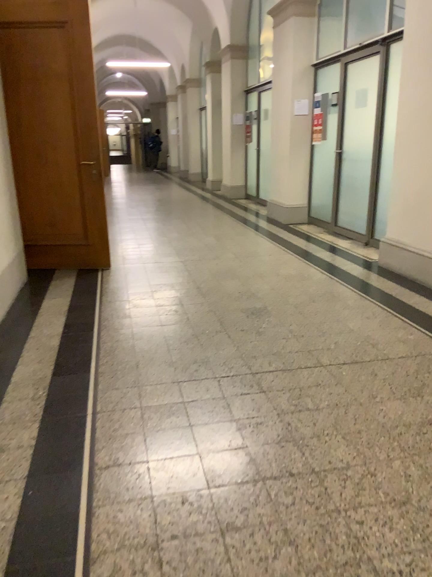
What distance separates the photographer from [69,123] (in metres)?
4.32

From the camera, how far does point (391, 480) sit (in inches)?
68.3

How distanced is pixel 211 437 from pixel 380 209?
3281 millimetres

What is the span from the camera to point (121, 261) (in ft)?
15.7

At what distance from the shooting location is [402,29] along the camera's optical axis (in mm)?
4023

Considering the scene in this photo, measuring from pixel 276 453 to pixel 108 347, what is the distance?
138cm

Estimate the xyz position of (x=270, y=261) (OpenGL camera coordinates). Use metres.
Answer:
(0.55, 0.21, -4.80)

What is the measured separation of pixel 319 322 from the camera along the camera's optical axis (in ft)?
10.7

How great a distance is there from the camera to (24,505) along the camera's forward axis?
5.32 feet

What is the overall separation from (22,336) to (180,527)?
198 centimetres

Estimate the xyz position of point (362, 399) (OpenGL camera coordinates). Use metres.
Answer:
(0.70, -0.56, -2.29)

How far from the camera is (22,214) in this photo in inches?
175

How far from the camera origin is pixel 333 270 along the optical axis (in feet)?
14.6

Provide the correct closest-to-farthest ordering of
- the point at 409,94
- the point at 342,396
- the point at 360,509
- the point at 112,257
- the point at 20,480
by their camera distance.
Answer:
the point at 360,509
the point at 20,480
the point at 342,396
the point at 409,94
the point at 112,257

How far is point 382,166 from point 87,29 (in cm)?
291

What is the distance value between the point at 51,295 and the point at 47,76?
1.98m

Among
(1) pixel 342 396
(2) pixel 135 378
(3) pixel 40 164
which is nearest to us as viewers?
(1) pixel 342 396

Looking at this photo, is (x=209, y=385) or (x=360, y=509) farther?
(x=209, y=385)

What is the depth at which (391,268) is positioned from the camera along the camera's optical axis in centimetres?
431

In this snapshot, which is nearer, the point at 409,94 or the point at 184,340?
the point at 184,340

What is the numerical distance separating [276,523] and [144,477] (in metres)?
0.51

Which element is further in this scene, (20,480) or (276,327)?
(276,327)

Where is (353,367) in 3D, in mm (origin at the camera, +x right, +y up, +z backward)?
(755, -465, -2607)
